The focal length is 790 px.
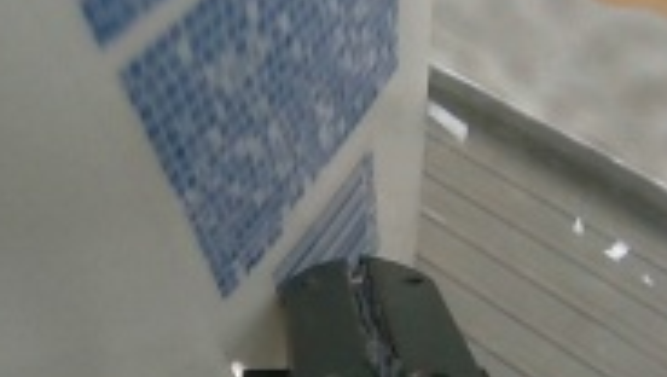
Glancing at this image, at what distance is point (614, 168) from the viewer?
0.20 metres

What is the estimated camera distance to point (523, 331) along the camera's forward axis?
0.575 feet

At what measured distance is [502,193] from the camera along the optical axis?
0.20m

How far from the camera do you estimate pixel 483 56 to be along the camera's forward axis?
20.4 cm

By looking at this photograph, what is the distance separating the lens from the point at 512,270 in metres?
0.18

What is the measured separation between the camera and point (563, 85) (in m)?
0.19

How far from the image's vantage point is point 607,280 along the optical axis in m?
0.18

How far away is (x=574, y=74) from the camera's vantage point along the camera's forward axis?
18.8cm

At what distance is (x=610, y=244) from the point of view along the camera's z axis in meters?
0.19

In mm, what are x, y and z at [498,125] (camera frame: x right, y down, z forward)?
(42, -16, 207)

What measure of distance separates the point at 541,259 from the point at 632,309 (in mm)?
22

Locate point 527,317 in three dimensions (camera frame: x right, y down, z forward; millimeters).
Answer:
(43, 29, 177)

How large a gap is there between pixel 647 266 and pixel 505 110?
2.08 inches

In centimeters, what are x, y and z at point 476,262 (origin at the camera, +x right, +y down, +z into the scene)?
(3.3, 1.8, 18.5)
